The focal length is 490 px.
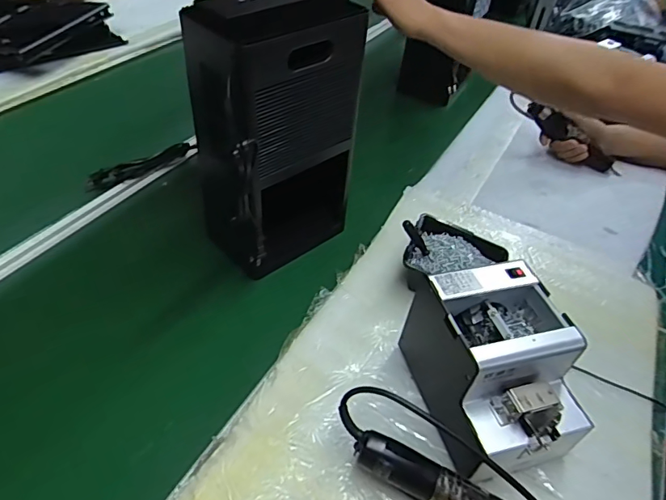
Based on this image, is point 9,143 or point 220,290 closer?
point 220,290

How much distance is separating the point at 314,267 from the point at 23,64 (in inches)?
35.28

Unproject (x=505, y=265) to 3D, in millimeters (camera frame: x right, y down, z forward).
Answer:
(194, 18, 561)

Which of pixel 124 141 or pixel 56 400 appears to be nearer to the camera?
pixel 56 400

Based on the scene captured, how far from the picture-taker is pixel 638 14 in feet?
4.895

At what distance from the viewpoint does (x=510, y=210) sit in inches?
35.38

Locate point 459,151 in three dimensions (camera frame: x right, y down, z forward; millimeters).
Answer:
(274, -214, 1077)

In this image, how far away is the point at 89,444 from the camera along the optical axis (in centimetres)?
70.6

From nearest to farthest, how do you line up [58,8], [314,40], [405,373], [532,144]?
[314,40]
[405,373]
[532,144]
[58,8]

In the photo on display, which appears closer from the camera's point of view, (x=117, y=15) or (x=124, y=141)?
(x=124, y=141)

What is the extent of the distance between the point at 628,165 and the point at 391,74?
64.3cm

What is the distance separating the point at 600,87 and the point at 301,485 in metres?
0.620

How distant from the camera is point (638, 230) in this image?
882mm

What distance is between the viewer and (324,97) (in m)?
0.623

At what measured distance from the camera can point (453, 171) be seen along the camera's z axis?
0.956 meters

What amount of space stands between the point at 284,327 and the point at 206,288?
5.71 inches

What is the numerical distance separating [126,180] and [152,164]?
61mm

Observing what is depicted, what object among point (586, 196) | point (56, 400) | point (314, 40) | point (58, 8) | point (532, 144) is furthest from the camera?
point (58, 8)

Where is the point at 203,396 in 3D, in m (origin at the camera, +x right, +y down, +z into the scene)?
(-0.198, 0.222, 0.736)

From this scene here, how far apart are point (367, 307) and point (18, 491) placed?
1.784ft

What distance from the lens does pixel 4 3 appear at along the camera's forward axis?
4.194ft

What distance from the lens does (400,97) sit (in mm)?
1384

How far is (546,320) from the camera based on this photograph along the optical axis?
54.7cm
